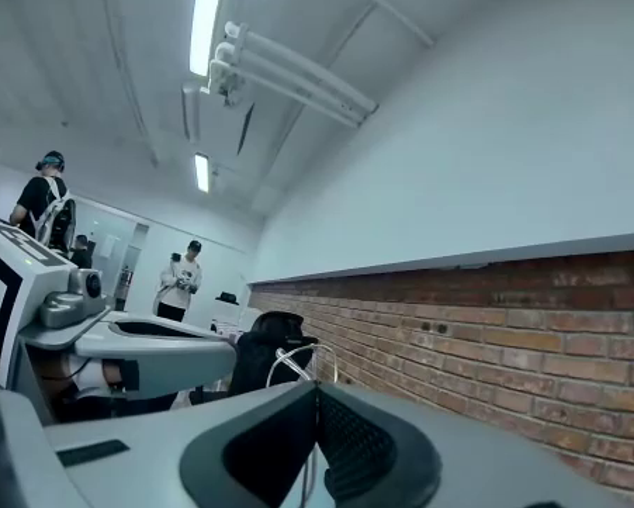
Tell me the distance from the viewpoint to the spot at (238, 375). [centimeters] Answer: 87.6 centimeters.
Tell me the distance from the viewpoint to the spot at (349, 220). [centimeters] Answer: 132.8 centimeters.
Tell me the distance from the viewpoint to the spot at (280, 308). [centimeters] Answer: 242.7 centimeters.
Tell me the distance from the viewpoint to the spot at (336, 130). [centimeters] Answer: 227.5 centimeters.
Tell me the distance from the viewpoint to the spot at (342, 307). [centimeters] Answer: 130.0 centimeters.
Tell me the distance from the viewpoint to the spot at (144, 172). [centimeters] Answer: 404.9 centimeters.
